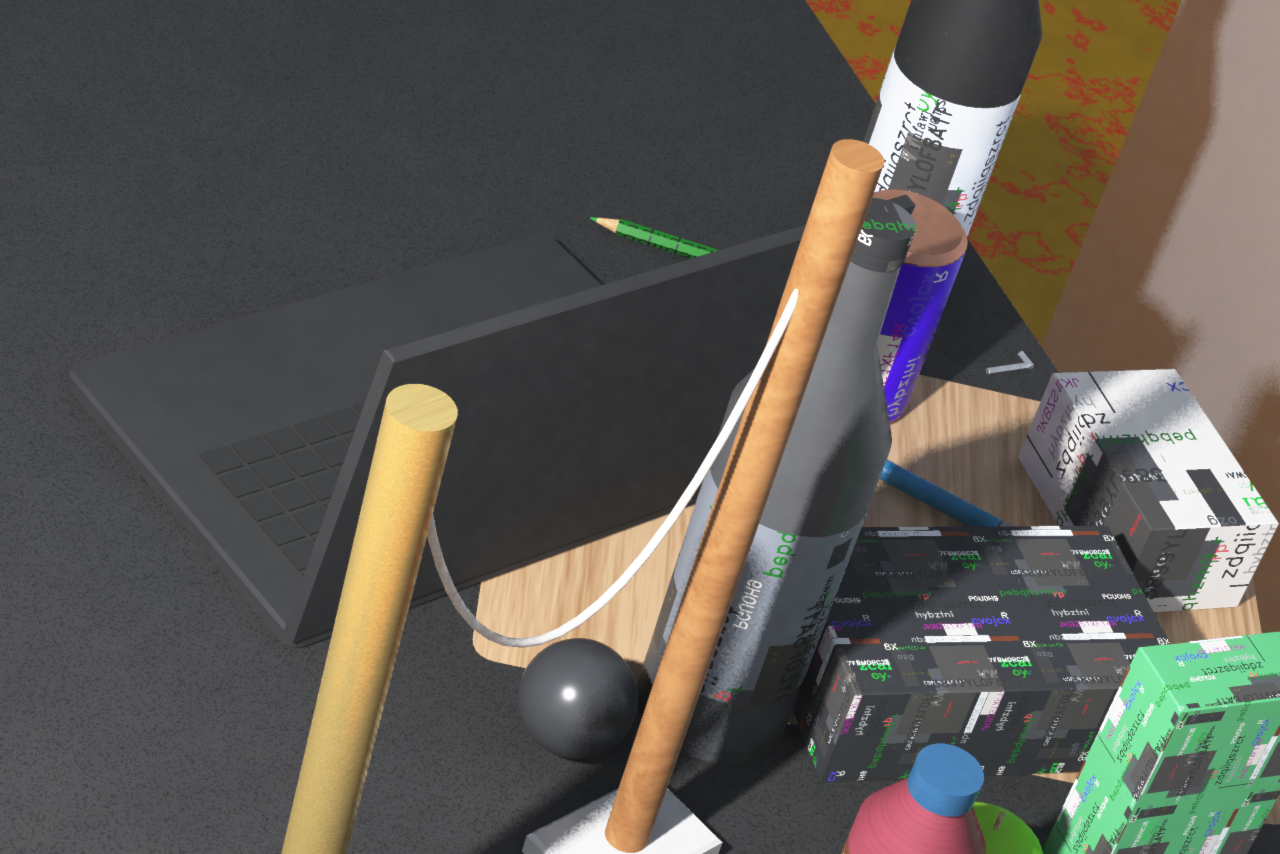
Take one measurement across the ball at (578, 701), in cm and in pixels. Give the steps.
Real span ≈ 5.6 cm
Edge pixels: (578, 638), (578, 758)
Span in pixels = 758 - 638 = 120 px
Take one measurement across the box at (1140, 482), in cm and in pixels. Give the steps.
Real span ≈ 15.2 cm
Edge pixels: (1067, 373), (1223, 606)
Span in pixels = √((1223 - 1067)² + (606 - 373)²) = 280 px
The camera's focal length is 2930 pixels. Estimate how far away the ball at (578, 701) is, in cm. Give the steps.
Distance = focal length · real span / span in pixels = 2930 · 5.6 / 120 = 136.7 cm
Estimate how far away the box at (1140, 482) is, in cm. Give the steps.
Distance = focal length · real span / span in pixels = 2930 · 15.2 / 280 = 159.1 cm
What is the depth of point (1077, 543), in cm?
150.1
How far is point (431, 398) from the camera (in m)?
1.007
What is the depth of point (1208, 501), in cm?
155.1
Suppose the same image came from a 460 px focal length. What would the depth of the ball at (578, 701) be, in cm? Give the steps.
Distance = focal length · real span / span in pixels = 460 · 5.6 / 120 = 21.5 cm
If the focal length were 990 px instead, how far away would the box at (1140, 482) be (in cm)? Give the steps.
Distance = focal length · real span / span in pixels = 990 · 15.2 / 280 = 53.7 cm
